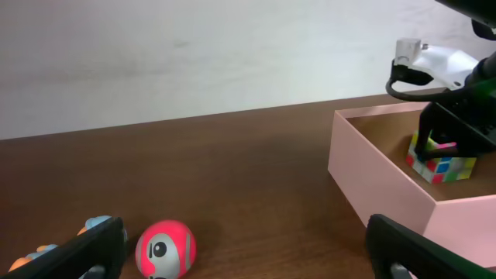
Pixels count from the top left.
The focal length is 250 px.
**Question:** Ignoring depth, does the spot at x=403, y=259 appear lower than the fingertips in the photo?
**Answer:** Yes.

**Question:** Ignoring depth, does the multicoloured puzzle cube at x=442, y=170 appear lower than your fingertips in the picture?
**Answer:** No.

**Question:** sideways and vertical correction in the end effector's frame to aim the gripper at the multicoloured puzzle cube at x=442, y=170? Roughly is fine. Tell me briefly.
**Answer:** Go 26 cm to the right and 11 cm down.

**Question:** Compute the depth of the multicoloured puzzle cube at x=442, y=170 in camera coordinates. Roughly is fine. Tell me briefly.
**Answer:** About 33 cm.

